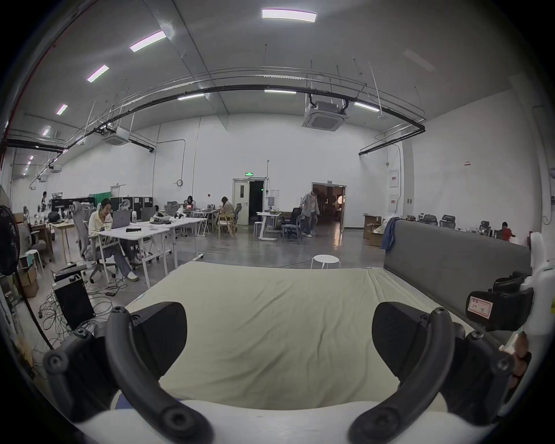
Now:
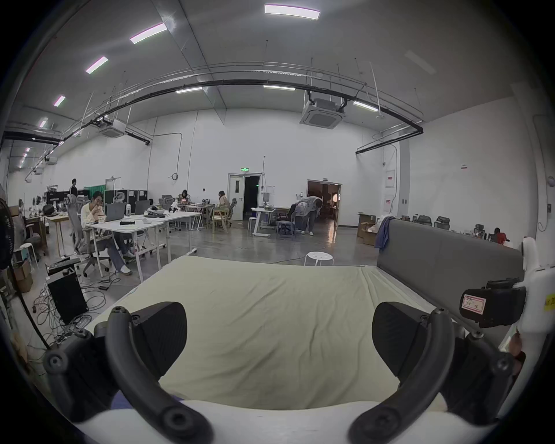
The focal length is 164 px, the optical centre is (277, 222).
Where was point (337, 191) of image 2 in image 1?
[342, 193]
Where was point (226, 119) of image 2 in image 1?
[228, 124]
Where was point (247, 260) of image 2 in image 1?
[254, 265]
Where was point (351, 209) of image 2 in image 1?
[356, 211]
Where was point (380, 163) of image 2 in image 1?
[383, 163]
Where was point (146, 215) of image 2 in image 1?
[152, 222]
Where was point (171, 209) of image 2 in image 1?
[176, 215]
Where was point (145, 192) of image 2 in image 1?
[150, 198]
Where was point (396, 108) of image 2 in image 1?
[397, 108]
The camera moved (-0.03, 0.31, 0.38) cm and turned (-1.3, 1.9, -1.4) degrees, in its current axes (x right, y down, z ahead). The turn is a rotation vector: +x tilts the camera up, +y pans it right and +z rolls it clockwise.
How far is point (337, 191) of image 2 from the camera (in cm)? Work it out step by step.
Match in image 1: (342, 193)
Lens distortion: small
Without the rotation = (342, 193) rotated by (1.3, -1.9, 1.4) degrees = (337, 191)
Disparity in x = 337 - 337 = 0 px, too small to triangulate
Estimated depth ≈ 752.0 cm
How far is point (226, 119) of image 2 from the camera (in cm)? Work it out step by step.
Match in image 1: (228, 124)
Lens distortion: too large to triangulate
Estimated depth ≈ 643.5 cm
